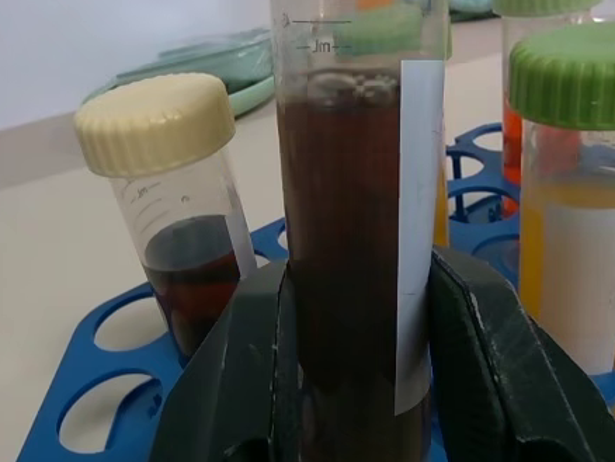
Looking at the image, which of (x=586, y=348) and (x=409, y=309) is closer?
(x=409, y=309)

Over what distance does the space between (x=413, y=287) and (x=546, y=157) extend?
51mm

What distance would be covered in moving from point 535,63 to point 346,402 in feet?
0.23

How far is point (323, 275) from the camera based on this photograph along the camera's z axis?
0.278 ft

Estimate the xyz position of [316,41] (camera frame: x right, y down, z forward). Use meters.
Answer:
(0.001, -0.026, 0.075)

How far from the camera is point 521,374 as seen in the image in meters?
0.06

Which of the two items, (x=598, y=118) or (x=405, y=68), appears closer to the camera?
(x=405, y=68)

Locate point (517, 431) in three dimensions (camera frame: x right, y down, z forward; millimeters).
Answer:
(22, 21, 58)

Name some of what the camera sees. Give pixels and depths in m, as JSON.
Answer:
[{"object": "dark brownish tube", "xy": [355, 306], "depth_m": 0.084}]

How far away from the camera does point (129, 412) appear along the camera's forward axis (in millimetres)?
184

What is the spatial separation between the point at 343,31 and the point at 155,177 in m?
0.07

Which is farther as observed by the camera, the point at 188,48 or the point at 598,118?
the point at 188,48

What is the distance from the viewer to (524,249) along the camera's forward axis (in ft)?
0.43

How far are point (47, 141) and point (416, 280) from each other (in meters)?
0.52

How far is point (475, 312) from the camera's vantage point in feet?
0.24

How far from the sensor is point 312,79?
0.08m

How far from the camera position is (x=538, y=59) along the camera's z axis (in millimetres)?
104

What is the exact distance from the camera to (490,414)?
0.205 feet
